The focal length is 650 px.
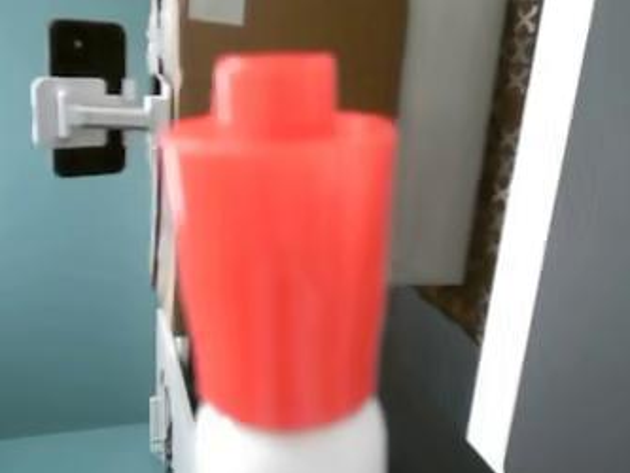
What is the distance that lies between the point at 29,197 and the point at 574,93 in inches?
102.28

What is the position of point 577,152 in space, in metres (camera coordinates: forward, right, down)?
(0.404, 0.160, -0.051)

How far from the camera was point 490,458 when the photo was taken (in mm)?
519

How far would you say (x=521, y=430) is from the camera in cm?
47.7

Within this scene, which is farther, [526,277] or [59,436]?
[59,436]

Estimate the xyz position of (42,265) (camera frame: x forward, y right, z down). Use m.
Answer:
(2.750, -1.149, 0.124)

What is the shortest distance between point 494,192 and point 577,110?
14.70 inches

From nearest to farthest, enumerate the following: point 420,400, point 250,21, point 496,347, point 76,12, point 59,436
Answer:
point 496,347
point 250,21
point 420,400
point 76,12
point 59,436

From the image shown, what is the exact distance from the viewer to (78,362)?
2946 millimetres

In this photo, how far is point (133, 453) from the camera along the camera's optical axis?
3.012 metres

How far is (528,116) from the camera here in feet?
1.492

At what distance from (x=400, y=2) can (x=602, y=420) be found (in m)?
0.462

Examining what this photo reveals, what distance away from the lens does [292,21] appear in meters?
0.661

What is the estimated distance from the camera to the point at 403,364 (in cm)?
202.7

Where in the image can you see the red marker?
(273,324)

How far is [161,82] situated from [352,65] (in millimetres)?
212

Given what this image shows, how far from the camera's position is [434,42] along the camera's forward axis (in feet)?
2.302

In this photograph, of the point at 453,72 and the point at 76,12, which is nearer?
the point at 453,72
